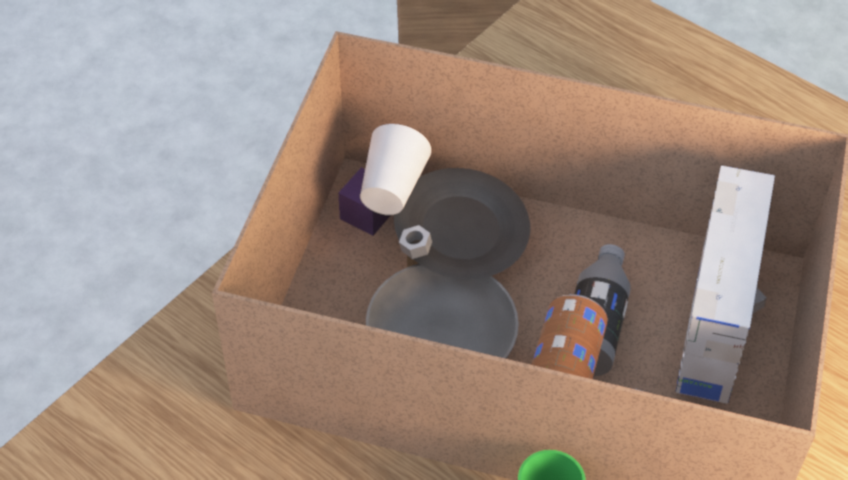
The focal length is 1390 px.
What's the span of the cup at pixel x=393, y=167 along its longest direction? Use cm. Answer in a sentence.
Answer:
The longest side of the cup at pixel x=393, y=167 is approximately 10 centimeters.
How far from the cup at pixel x=393, y=167 is the nut at pixel x=413, y=236? Use cm. Answer in a sentence.
Answer:
The Euclidean distance from the nut at pixel x=413, y=236 to the cup at pixel x=393, y=167 measures 8 centimeters.
width check, the plate at pixel x=466, y=222 vs 30 centimeters: is it wider
Answer:
Nope.
What's the box at pixel x=725, y=285's width? Use cm. Answer in a sentence.
Answer:
For the box at pixel x=725, y=285, the width is 6 centimeters.
